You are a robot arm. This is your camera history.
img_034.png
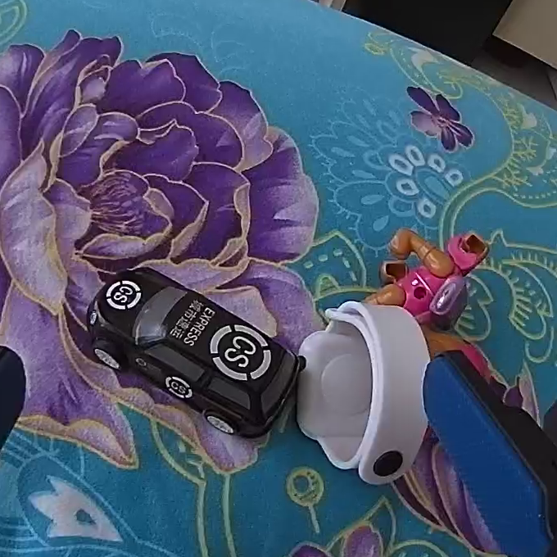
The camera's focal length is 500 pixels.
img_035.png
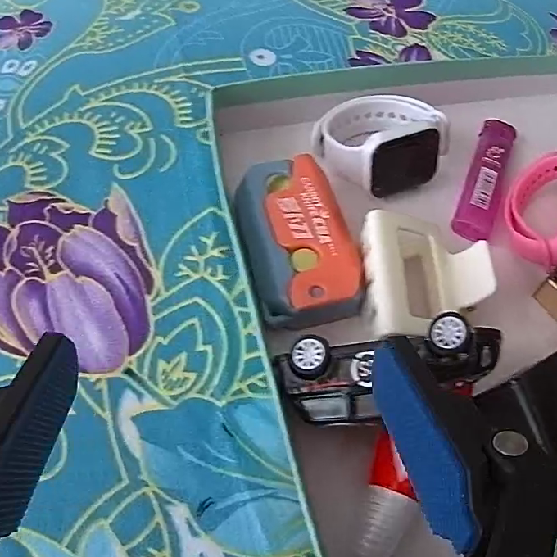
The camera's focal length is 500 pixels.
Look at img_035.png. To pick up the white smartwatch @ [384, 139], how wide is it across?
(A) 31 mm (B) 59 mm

(B) 59 mm

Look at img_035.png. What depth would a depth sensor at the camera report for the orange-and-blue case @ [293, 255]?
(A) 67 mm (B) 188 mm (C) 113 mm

(B) 188 mm

